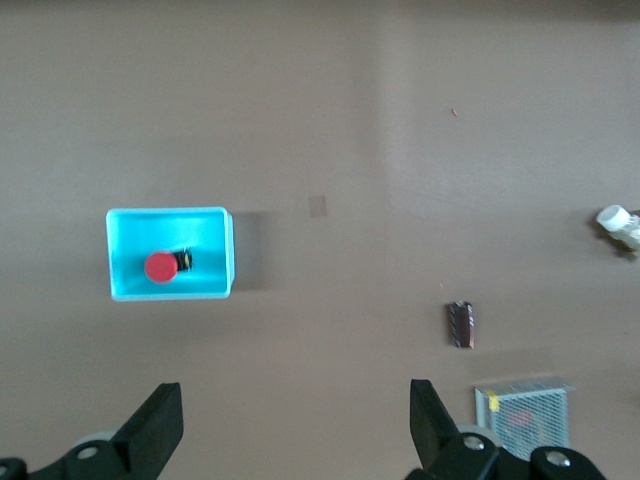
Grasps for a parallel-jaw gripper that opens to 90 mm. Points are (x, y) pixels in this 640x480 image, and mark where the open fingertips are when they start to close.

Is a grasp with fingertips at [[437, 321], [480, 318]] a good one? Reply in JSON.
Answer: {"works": true}

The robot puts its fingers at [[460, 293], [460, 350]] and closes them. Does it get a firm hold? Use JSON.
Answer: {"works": true}

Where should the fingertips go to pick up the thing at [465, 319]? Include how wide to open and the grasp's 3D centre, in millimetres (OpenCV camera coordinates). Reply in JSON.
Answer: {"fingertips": [[443, 324], [474, 320]], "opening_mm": 46, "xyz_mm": [198, 114, 564]}

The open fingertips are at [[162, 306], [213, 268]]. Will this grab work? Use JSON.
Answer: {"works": false, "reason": "misses"}

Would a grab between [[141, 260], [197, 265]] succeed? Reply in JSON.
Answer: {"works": true}

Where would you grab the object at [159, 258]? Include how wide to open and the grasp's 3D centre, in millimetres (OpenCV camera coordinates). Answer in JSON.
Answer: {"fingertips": [[159, 241], [179, 285]], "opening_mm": 59, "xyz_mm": [-190, 24, 477]}

